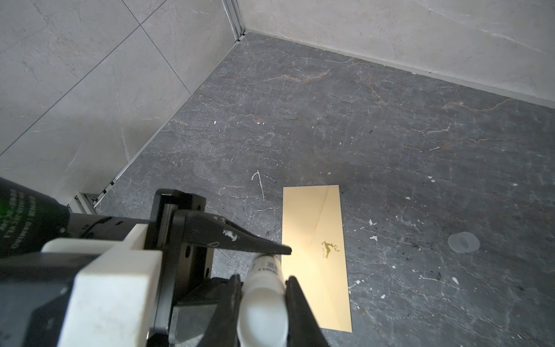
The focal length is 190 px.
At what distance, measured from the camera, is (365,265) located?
1.042 ft

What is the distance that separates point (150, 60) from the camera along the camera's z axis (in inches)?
22.18

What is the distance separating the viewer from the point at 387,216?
336mm

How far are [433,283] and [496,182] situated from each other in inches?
7.47

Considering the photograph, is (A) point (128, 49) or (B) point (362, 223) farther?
(A) point (128, 49)

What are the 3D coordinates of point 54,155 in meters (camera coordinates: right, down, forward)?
(-0.537, -0.044, 0.495)

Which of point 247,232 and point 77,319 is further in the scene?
point 247,232

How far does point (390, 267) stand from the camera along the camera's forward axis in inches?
12.12

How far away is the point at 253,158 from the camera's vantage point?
45.9 cm

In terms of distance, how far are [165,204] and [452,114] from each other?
51.0 cm

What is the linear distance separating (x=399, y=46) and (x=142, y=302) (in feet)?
1.962

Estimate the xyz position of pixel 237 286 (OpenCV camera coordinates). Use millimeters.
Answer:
(-12, 46, 85)

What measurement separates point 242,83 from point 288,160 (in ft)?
0.944

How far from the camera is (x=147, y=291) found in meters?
0.065

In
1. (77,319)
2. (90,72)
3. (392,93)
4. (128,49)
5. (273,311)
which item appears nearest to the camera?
(77,319)

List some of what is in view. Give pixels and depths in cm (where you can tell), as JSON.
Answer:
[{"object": "small clear cap", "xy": [464, 242]}, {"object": "white tube", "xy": [264, 297], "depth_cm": 7.8}]

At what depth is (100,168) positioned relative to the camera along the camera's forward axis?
58.6 centimetres

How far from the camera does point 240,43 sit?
0.658 meters
